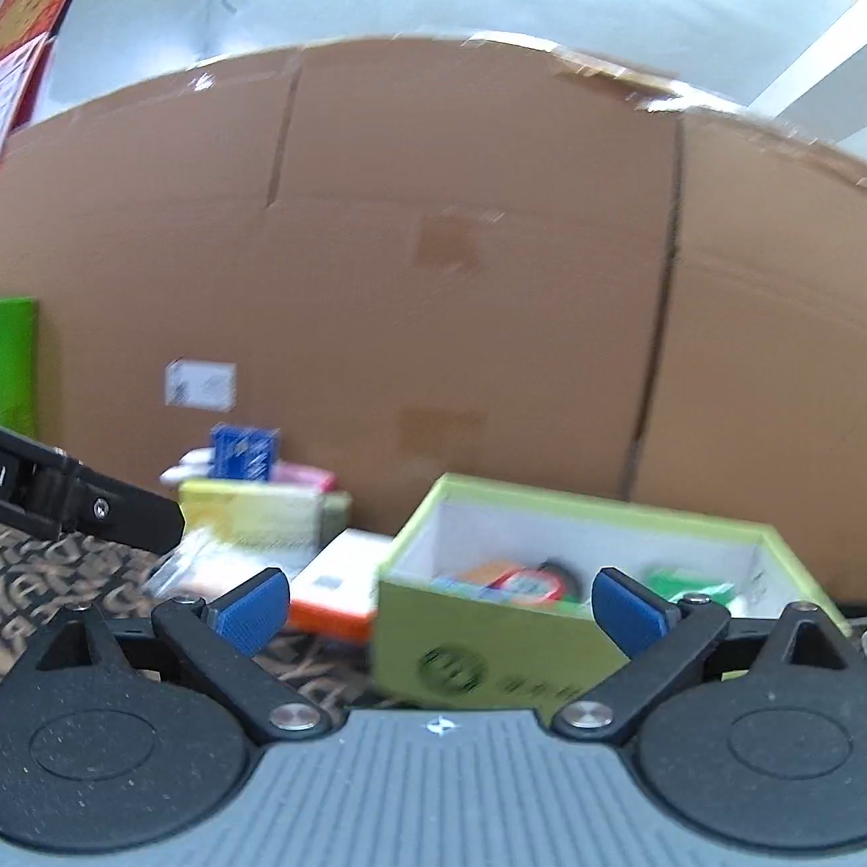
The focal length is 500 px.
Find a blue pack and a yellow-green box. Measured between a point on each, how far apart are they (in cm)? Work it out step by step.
Blue pack: at (245, 454), depth ≈ 40.3 cm
Yellow-green box: at (260, 514), depth ≈ 39.5 cm
Offset across the image ≈ 5.3 cm
Depth offset = 40.3 - 39.5 = 0.8 cm
Distance = sqrt(offset across the image^2 + depth offset^2) = sqrt(5.3^2 + 0.8^2) = 5.4 cm
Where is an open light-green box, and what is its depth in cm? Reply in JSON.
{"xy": [493, 661], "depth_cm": 24.6}
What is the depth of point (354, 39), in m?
0.331
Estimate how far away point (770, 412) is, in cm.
36.0
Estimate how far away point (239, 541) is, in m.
0.388
